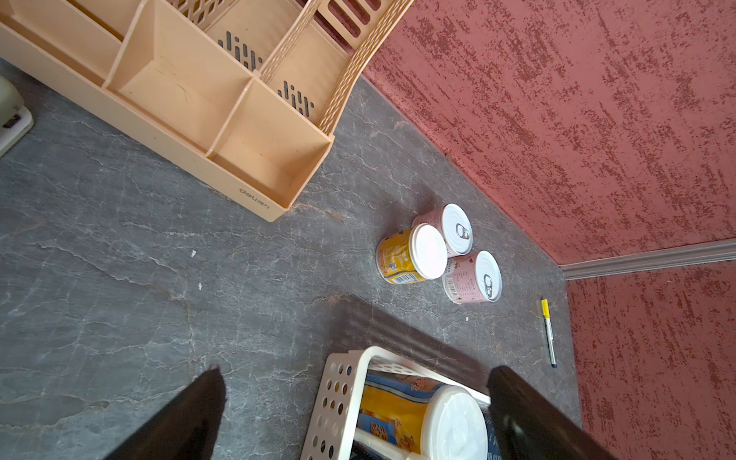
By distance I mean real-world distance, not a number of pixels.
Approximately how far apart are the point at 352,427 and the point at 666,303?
2.873 feet

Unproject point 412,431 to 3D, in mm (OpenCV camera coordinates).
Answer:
(32, 136, 202)

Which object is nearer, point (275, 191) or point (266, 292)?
point (266, 292)

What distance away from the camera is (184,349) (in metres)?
0.228

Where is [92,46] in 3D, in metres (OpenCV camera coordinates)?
(-0.210, -0.131, 0.197)

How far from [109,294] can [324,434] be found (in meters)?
0.209

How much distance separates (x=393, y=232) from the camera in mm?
426

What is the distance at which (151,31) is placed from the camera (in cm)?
21.1

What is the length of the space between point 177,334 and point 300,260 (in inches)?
5.15

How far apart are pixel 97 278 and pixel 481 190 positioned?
69.4 cm

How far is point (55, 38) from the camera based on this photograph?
0.201 metres

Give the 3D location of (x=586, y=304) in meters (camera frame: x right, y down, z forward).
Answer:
(0.622, 0.200, 0.818)

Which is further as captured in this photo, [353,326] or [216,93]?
[353,326]

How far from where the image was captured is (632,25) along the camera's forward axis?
37.2 centimetres

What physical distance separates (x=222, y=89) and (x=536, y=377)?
0.715 meters

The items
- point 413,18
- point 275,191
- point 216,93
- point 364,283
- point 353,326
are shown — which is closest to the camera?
point 216,93

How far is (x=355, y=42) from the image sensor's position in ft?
1.403

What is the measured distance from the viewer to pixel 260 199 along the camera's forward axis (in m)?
0.264

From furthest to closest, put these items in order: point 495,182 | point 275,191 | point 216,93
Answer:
1. point 495,182
2. point 275,191
3. point 216,93

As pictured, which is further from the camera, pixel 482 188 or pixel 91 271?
pixel 482 188

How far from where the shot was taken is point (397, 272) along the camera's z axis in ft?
1.196

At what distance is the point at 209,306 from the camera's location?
0.811 ft

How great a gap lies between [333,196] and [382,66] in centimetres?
27.0
